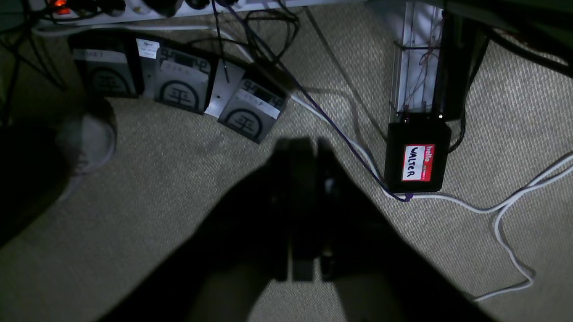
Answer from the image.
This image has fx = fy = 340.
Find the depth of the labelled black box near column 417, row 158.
around 54.7 centimetres
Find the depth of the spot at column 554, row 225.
around 73.3 centimetres
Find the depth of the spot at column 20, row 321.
around 97.3 centimetres
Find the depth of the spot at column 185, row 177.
around 68.6 centimetres
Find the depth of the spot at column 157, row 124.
around 63.1 centimetres
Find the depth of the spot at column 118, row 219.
around 75.5 centimetres
